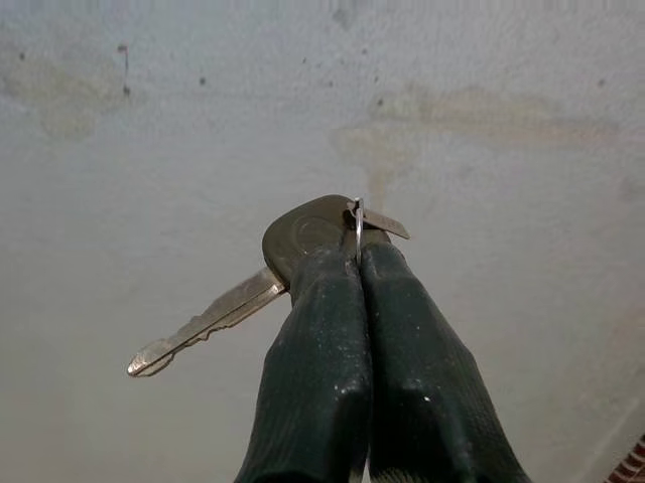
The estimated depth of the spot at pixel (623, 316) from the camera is 34.3 cm.
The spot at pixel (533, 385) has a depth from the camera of 39.6 cm.
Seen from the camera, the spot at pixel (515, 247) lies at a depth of 31.4 cm.
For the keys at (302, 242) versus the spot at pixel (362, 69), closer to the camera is the keys at (302, 242).
